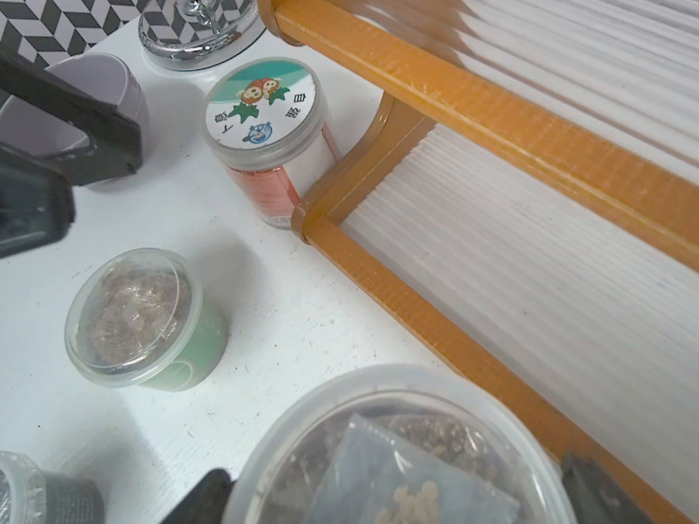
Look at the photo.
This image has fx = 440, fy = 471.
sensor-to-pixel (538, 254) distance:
290 millimeters.
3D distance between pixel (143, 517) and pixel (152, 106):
334 millimeters.
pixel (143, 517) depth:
271 millimeters.
